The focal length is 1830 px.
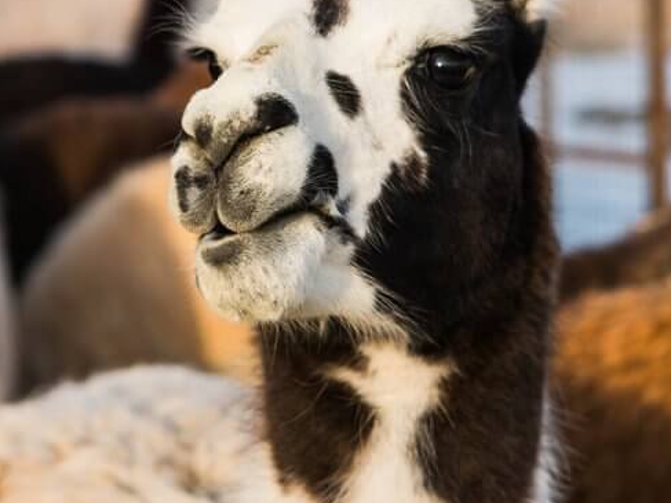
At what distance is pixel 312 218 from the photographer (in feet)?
6.05

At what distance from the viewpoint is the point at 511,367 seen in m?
2.06

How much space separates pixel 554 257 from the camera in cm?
219

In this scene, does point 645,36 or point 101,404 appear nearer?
point 101,404

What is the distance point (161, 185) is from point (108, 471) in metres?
2.83

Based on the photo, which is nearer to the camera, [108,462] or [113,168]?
[108,462]

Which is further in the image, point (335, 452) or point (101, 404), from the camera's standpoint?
point (101, 404)

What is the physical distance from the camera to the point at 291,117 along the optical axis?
1.81m

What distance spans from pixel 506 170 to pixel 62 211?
4968mm

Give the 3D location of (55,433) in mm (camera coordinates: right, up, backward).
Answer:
(-441, -286, -2894)

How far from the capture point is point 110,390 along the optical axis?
3.03 metres

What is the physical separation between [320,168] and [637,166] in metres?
5.73

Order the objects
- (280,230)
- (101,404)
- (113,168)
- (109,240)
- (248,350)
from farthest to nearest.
(113,168), (109,240), (101,404), (248,350), (280,230)

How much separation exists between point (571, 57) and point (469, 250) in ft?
24.6

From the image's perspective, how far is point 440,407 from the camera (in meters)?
2.01

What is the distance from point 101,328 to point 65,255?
32 centimetres

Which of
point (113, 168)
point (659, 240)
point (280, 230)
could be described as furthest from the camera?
point (113, 168)

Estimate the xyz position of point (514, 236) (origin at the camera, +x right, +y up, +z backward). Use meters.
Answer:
(0.21, 0.02, -2.11)

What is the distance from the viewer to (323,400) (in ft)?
6.64

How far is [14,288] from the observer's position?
6.48m

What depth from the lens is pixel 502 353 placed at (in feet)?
6.76

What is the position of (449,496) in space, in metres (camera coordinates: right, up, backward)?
(0.12, -0.27, -1.99)

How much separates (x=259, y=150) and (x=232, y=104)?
0.17 feet
